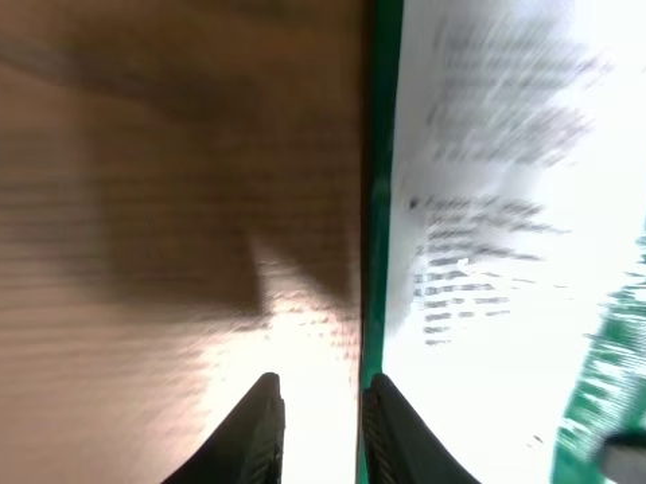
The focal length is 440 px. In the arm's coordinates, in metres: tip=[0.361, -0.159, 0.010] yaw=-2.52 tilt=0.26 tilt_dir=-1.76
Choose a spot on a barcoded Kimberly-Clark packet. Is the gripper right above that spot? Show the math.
Barcoded Kimberly-Clark packet: pixel (553, 334)
Going straight down, the gripper lands at: (301, 353)
Error right in the image: about 0.069 m
Error up in the image: about 0.002 m
Image right, in the arm's axes = (cos(yaw), sin(yaw)) = (cos(-2.52), sin(-2.52)) = (-0.813, -0.582)
Image up, in the arm's axes = (-sin(yaw), cos(yaw)) = (0.582, -0.813)
Move = error right * image right + error up * image up = 0.069 * (-0.813, -0.582) + 0.002 * (0.582, -0.813) = (-0.055, -0.042) m
Goal = tip + move = (0.361, -0.159) + (-0.055, -0.042) = (0.306, -0.201) m
Distance to move = sqrt((-0.055)^2 + (-0.042)^2) = 0.069 m
Lined up (within 0.02 m)? 0.069 >= 0.02, so no
